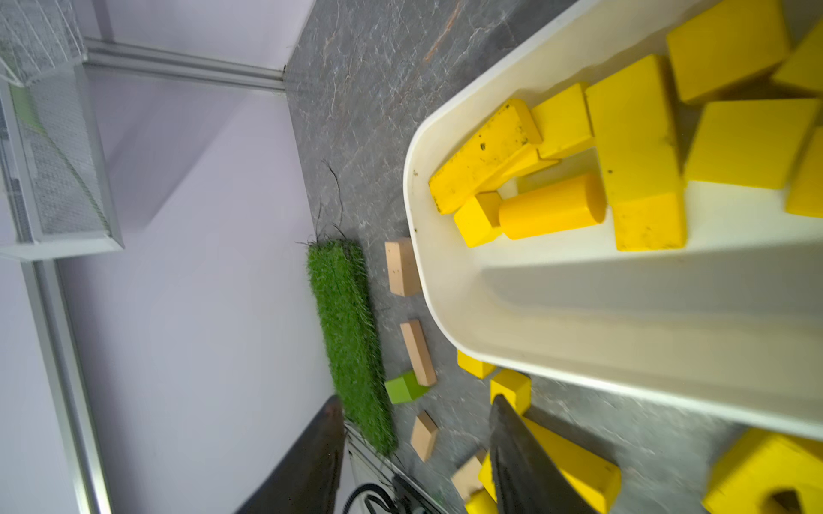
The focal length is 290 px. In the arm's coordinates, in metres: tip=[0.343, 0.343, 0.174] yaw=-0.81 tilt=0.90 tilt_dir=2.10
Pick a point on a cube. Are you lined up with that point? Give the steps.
Cube: pixel (730, 45)
Going straight down, the gripper lands at: (600, 288)
Offset right in the picture: about 0.038 m
Offset up in the picture: about 0.117 m
Picture right, in the arm's axes = (cos(yaw), sin(yaw)) = (cos(-0.81), sin(-0.81)) = (0.689, -0.724)
Picture up, in the arm's axes = (-sin(yaw), cos(yaw)) = (0.724, 0.689)
Move = offset right * picture right + offset up * picture up = 0.038 * (0.689, -0.724) + 0.117 * (0.724, 0.689) = (0.111, 0.053) m
Target = tip + move = (0.343, 0.343) + (0.111, 0.053) = (0.454, 0.396) m
Distance to move = sqrt(0.111^2 + 0.053^2) = 0.123 m
Lined up (within 0.02 m)? 0.123 >= 0.02, so no
